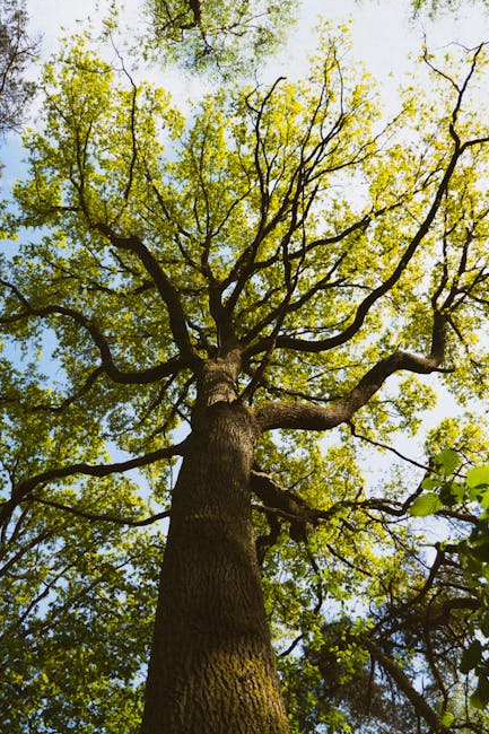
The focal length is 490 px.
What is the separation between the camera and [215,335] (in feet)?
33.9

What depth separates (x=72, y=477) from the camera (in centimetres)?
1129

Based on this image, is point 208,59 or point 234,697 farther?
point 208,59

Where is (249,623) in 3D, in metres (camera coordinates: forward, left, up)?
(2.66, -0.02, -1.41)

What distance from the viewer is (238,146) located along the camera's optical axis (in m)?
9.45

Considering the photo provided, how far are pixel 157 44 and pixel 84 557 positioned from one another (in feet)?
31.4

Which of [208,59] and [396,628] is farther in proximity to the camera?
[208,59]

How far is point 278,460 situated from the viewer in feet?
33.8

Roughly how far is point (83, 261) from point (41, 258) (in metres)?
0.82

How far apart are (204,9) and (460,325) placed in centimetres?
840

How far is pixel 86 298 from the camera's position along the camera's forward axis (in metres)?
10.2

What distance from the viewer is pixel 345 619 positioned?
5214 mm

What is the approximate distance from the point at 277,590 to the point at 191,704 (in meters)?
4.16

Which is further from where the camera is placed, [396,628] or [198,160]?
[198,160]

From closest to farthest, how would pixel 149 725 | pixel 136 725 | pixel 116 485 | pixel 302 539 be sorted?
pixel 149 725 < pixel 136 725 < pixel 302 539 < pixel 116 485

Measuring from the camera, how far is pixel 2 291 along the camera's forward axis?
9396 millimetres

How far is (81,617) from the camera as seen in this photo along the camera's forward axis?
5763 millimetres

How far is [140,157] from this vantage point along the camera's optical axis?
31.8 ft

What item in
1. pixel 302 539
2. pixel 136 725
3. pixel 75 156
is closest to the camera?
pixel 136 725

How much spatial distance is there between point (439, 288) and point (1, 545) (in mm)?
10595

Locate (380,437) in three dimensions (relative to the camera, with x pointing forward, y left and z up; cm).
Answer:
(1040, -288, -150)

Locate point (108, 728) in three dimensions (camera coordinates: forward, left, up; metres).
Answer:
(4.85, 1.36, -3.63)

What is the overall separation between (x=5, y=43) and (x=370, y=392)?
38.4 feet
